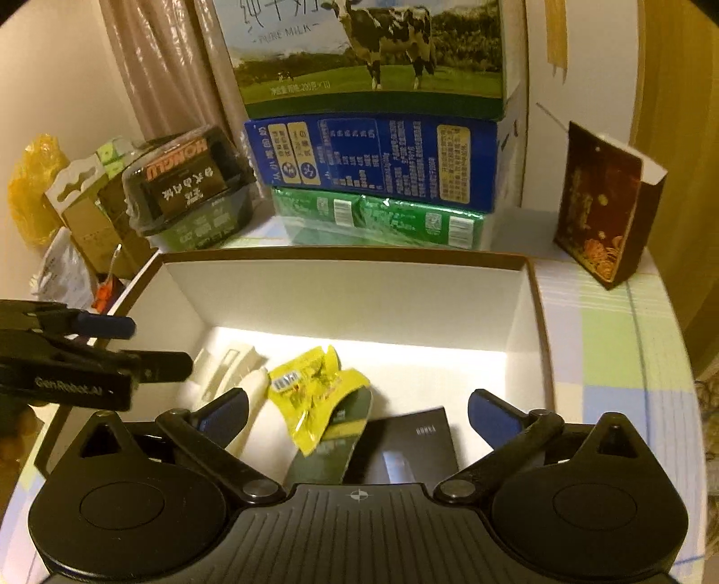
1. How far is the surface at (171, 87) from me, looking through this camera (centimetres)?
115.1 centimetres
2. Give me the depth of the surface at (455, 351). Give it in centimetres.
29.9 centimetres
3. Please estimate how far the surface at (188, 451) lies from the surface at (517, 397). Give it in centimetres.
21.8 centimetres
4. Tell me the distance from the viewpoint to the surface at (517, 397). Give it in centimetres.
21.7 centimetres
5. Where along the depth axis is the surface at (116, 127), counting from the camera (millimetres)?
1218 millimetres
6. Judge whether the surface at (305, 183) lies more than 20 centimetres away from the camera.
yes
